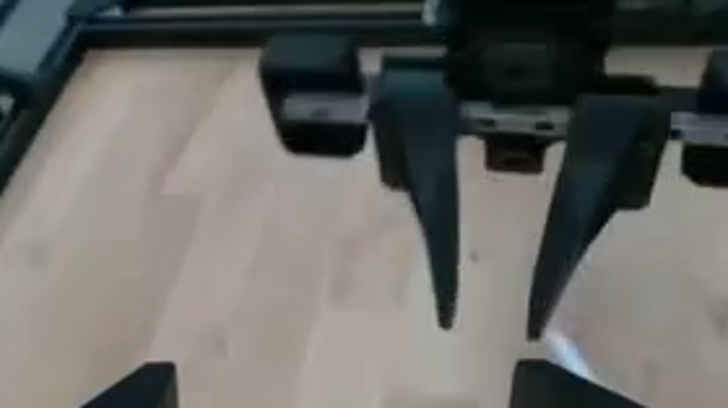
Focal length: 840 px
* **point (443, 175) camera distance:** 0.27 m.
* **dist point (204, 35) to point (305, 393):** 0.32 m.
* **d(point (167, 118), point (443, 175)):** 0.37 m.
* **measured depth of point (560, 206):** 0.27 m.
* **depth of point (305, 393):** 0.44 m.
* **measured distance point (560, 206) to point (180, 61):** 0.44 m.
* **farther from viewpoint point (640, 274) vs point (180, 61):** Point (180, 61).
